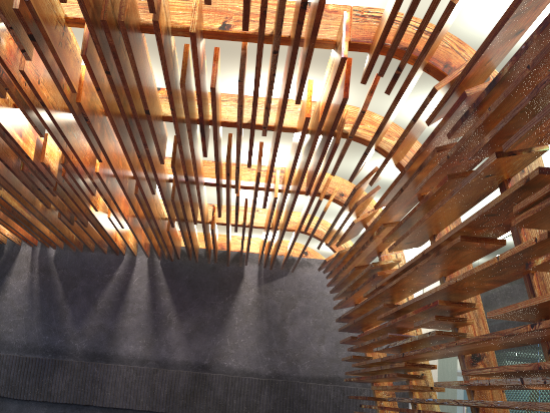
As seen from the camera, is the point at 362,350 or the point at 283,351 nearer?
the point at 362,350

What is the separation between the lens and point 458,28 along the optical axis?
187 inches

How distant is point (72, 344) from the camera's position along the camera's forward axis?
973cm

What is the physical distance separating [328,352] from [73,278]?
9.64 feet

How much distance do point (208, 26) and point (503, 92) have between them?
1.38 metres

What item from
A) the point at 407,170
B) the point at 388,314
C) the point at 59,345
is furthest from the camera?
the point at 59,345

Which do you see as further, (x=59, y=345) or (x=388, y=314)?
(x=59, y=345)

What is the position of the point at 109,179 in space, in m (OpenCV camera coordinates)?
(-1.23, -0.20, 6.49)

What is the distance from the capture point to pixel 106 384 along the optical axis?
9.64 m

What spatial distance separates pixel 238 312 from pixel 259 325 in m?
0.27

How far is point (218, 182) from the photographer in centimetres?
596

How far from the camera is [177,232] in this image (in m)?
9.11

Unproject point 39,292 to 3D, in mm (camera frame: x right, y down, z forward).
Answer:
(-2629, 950, 9821)

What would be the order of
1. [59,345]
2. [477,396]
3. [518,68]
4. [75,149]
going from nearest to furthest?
[518,68]
[477,396]
[75,149]
[59,345]

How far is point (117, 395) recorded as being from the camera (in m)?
9.63

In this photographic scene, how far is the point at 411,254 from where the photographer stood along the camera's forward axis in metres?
10.3

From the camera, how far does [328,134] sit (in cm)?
472

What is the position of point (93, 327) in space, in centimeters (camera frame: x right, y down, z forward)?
(-201, 132, 978)

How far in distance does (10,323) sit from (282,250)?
123 inches

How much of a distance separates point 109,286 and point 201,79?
6.17 meters

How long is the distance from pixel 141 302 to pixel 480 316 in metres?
5.51

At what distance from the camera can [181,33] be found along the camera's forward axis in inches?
153

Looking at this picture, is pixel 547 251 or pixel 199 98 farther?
pixel 199 98
